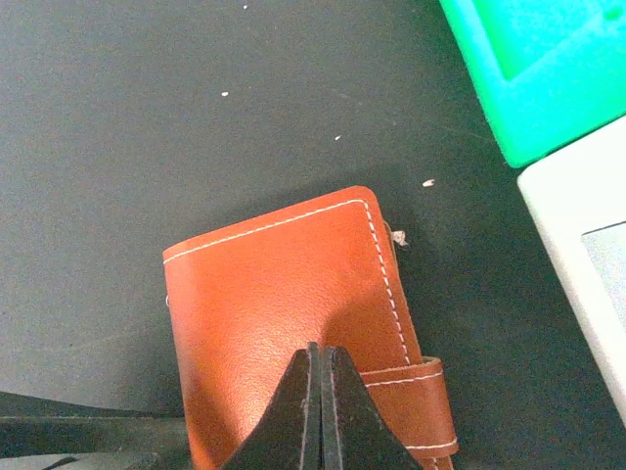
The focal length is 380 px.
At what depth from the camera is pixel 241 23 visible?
13.7 centimetres

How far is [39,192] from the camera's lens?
16.8cm

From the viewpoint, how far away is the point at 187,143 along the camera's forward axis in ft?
0.465

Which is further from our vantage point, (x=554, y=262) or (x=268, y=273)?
(x=268, y=273)

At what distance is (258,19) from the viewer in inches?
5.31

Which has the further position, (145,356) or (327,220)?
(145,356)

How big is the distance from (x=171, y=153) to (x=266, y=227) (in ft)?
0.198

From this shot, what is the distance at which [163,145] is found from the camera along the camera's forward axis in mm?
146

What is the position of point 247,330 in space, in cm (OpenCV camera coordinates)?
(-1.7, 2.7, 10.8)

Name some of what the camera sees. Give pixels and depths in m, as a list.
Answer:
- holder (275, 295): 0.107 m

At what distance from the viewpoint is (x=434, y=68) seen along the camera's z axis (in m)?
0.113

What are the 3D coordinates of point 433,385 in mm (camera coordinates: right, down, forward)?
(30, 35, 91)

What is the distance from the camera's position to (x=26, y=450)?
0.336 ft

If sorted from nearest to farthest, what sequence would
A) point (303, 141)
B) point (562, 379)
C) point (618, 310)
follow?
point (618, 310) < point (562, 379) < point (303, 141)

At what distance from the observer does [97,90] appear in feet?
0.525

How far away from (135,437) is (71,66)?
0.154 meters

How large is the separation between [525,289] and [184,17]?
152 millimetres

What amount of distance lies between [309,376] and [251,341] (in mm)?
34
